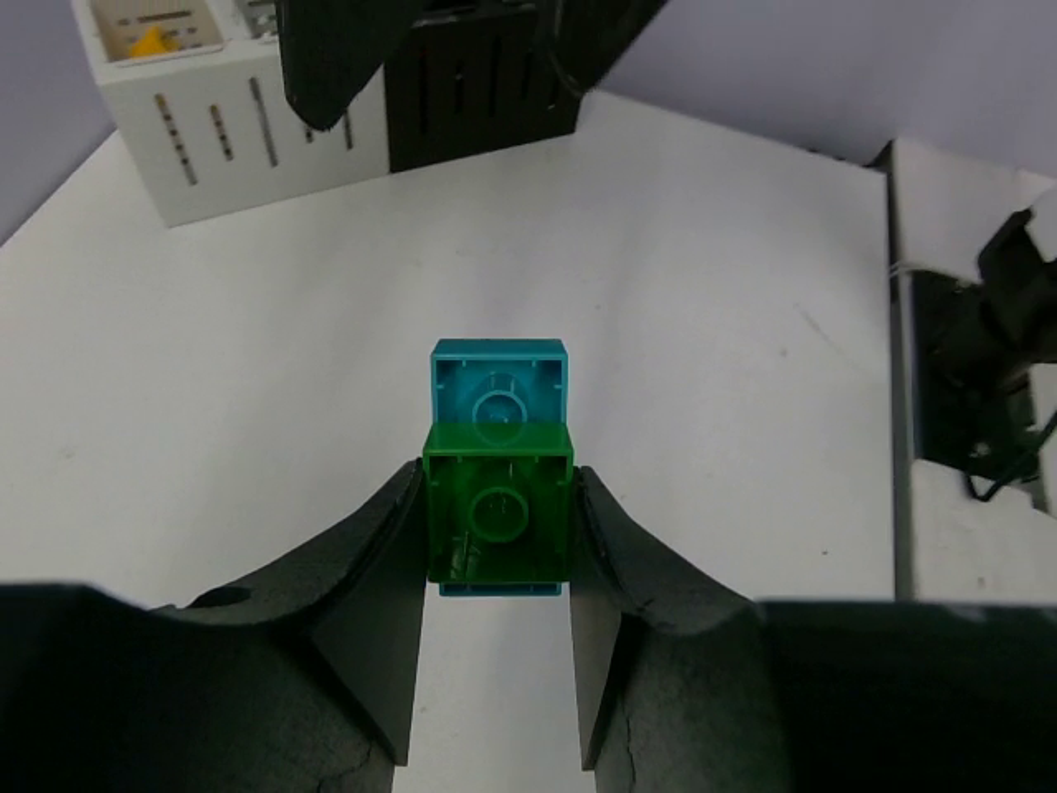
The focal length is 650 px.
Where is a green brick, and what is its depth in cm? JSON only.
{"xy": [501, 478], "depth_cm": 13.7}
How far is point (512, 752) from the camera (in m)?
0.362
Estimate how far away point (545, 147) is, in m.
0.617
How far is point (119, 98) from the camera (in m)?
0.416
